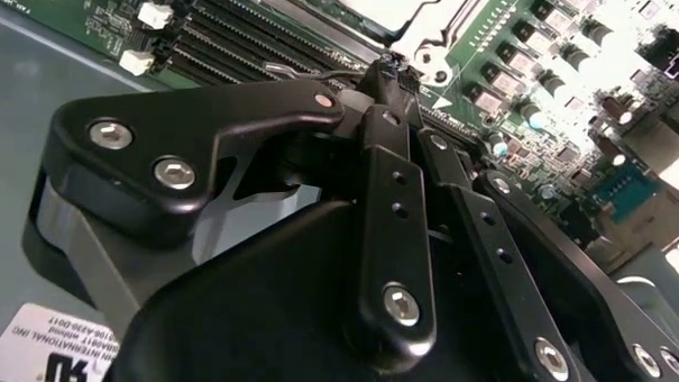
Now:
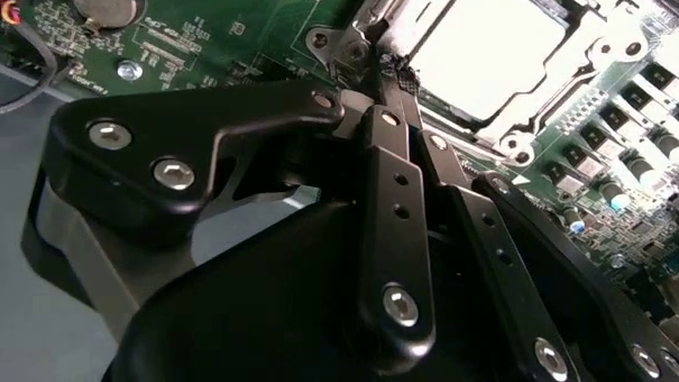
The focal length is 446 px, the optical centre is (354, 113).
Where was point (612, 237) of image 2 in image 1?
[540, 166]
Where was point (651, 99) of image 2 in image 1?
[555, 10]
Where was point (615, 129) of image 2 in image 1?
[525, 42]
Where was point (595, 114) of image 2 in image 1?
[507, 30]
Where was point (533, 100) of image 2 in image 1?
[441, 10]
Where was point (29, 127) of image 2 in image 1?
out of view
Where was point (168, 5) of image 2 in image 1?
out of view
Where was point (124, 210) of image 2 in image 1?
on the gripper
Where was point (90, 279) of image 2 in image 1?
on the gripper
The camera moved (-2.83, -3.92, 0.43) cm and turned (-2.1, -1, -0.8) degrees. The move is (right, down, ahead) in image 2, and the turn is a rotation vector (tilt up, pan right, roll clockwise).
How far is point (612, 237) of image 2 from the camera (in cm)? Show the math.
In image 1: (540, 166)
Lens distortion: small
Corrected for the turn = (540, 166) rotated by (2.1, 1, 0.8) degrees = (548, 152)
Disparity in y = 152 - 237 = -85 px
Pixels from centre = 152 - 113 = 39 px
Depth = (focal length × move down - pixels from centre × move ahead) / disparity = (446 × (-3.92) - 39 × 0.43) / (-85) = (-1748.32 - 16.77) / (-85) = -1765.09 / (-85) = 20.8 cm
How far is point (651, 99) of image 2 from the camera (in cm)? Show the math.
In image 1: (555, 10)
Lens distortion: small
Corrected for the turn = (555, 10) rotated by (2.1, 1, 0.8) degrees = (568, -5)
Disparity in y = -5 - 99 = -104 px
Pixels from centre = -5 - 113 = -118 px
Depth = (focal length × move down - pixels from centre × move ahead) / disparity = (446 × (-3.92) - (-118) × 0.43) / (-104) = (-1748.32 - (-50.74)) / (-104) = -1697.58 / (-104) = 16.3 cm
